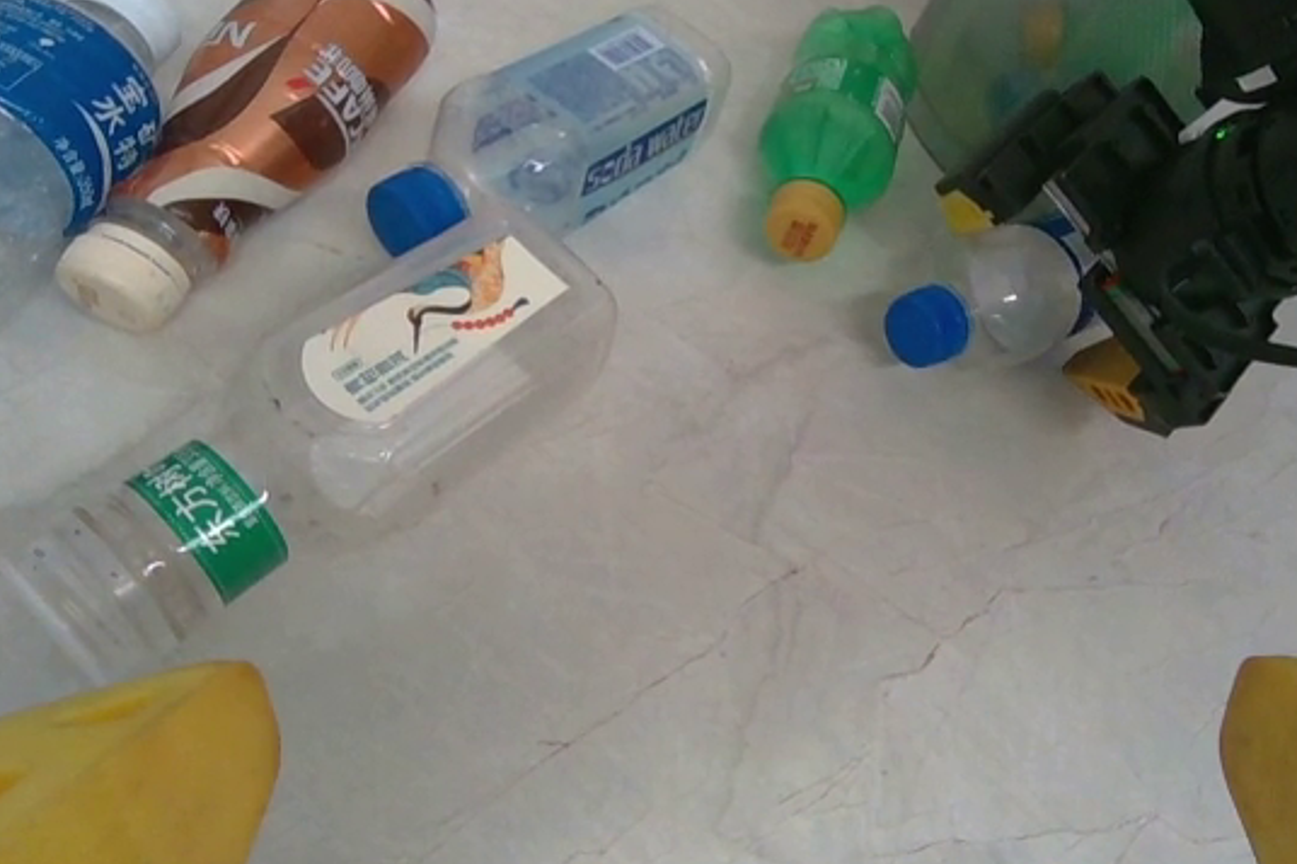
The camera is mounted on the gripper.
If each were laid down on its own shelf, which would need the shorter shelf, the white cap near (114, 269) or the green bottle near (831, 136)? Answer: the white cap
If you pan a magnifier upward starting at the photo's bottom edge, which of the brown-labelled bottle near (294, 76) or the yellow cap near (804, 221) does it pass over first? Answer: the yellow cap
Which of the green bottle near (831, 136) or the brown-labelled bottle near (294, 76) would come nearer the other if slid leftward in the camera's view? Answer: the green bottle
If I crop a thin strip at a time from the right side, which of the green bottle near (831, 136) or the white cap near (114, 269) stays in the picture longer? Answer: the white cap
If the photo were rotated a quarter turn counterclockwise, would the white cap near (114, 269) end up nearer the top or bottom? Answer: bottom
